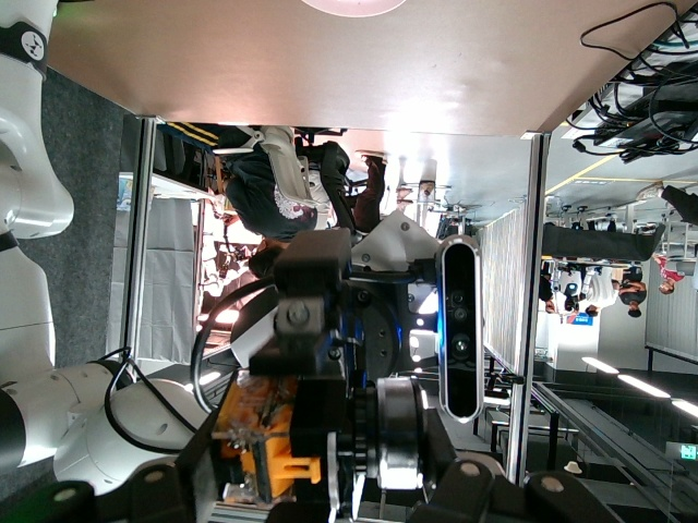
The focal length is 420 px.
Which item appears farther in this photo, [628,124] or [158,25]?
[628,124]

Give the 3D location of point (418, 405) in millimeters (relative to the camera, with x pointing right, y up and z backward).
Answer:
(21, -44, -132)

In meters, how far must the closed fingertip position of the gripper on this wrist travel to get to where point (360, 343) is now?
0.095

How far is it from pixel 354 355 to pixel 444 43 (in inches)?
28.00

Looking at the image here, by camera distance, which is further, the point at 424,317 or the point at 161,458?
the point at 161,458

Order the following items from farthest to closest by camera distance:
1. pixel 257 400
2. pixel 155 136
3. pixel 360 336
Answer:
pixel 155 136, pixel 360 336, pixel 257 400

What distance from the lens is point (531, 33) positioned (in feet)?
2.346

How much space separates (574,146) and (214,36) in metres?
0.980

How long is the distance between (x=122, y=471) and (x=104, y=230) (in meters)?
0.969

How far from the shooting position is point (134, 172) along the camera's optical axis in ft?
4.142

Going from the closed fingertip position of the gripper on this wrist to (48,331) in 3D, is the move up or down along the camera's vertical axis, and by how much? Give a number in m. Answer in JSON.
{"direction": "down", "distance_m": 0.034}

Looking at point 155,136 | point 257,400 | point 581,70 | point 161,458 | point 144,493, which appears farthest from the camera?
point 155,136

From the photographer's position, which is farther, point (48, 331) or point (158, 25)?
point (158, 25)

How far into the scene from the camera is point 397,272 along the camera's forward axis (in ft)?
0.855

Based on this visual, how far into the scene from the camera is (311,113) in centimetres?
118.0

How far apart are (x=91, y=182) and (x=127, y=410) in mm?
920

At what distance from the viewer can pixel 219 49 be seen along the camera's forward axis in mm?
841

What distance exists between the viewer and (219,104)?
114.6cm

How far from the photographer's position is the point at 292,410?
129mm

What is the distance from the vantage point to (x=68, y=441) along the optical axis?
19.21 inches

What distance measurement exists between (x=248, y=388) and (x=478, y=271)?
137 millimetres

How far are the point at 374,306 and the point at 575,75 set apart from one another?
0.851m

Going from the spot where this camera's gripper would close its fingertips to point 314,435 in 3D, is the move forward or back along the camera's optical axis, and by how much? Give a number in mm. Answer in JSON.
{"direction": "back", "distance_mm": 44}

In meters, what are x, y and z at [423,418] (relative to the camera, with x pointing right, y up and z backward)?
(0.023, -0.050, -0.136)

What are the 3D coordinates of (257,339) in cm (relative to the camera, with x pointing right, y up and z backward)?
(-6.3, -4.9, -28.1)

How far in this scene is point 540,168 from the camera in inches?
47.44

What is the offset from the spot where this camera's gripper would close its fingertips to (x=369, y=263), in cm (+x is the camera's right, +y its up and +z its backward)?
(2.2, 6.4, -12.2)
